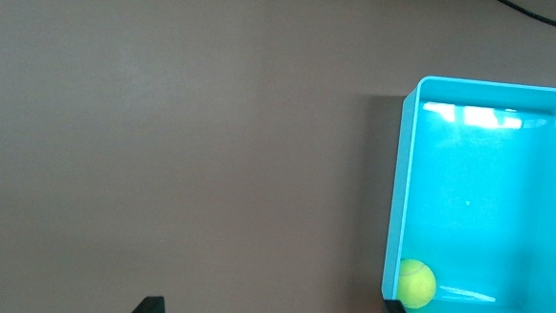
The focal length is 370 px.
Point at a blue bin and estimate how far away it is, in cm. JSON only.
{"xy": [500, 180], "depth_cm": 54.9}
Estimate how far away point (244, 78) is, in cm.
54.3
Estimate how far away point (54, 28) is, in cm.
54.2
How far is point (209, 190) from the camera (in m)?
0.56
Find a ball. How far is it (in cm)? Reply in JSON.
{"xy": [416, 279], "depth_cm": 50.5}
